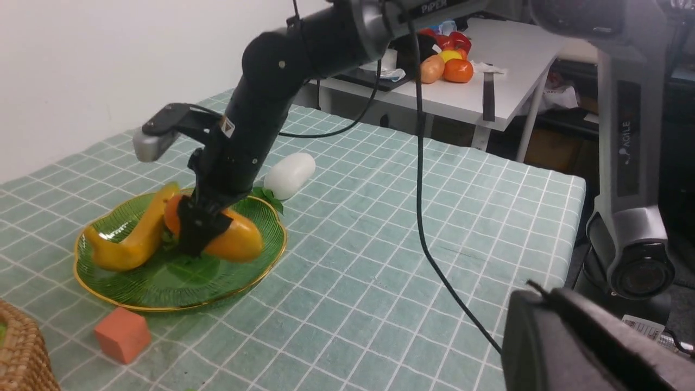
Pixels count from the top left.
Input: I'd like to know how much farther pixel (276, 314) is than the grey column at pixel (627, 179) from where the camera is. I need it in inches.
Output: 4.2in
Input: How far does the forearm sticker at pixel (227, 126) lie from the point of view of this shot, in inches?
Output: 19.0in
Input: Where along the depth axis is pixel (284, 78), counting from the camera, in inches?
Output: 17.3in
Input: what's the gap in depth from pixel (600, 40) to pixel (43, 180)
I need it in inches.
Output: 14.4in
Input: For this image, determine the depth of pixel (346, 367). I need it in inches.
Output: 20.6in
